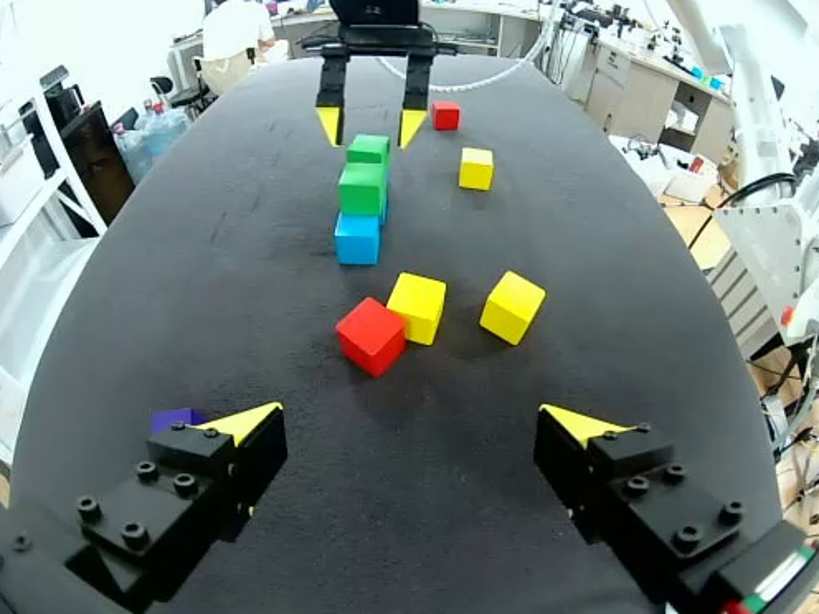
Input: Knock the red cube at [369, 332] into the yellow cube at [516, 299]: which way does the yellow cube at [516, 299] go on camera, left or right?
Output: right
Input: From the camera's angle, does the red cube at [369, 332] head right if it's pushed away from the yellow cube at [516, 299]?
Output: no
